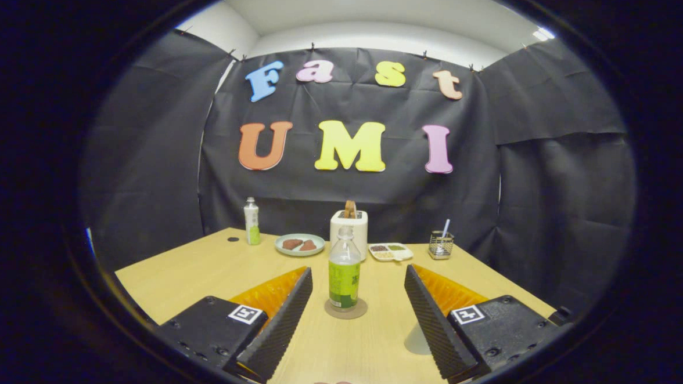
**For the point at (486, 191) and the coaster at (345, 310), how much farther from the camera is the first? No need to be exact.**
About 51 cm further away.

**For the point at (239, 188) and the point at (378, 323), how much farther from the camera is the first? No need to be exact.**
About 63 cm further away.

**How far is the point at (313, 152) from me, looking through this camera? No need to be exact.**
Somewhere near 91 cm.

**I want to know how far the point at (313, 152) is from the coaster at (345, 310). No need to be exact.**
Just about 80 cm.

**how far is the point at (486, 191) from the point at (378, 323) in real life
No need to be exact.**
About 98 cm apart.

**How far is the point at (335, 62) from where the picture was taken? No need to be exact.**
Estimated at 92 cm.

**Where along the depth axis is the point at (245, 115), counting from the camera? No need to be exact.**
It's about 93 cm away.

